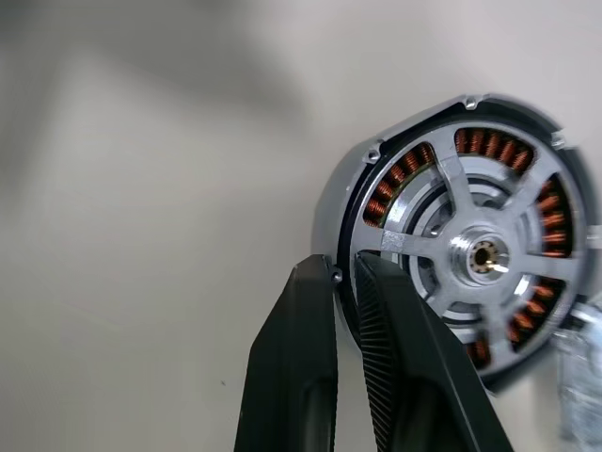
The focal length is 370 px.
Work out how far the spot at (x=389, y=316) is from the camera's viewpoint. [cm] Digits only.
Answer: 7
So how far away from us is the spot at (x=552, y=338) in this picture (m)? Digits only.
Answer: 0.11
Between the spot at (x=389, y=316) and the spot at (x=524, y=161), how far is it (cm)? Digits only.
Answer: 7
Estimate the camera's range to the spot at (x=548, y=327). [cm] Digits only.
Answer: 11
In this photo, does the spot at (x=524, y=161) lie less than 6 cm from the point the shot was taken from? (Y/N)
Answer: N
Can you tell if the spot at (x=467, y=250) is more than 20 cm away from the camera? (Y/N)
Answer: N
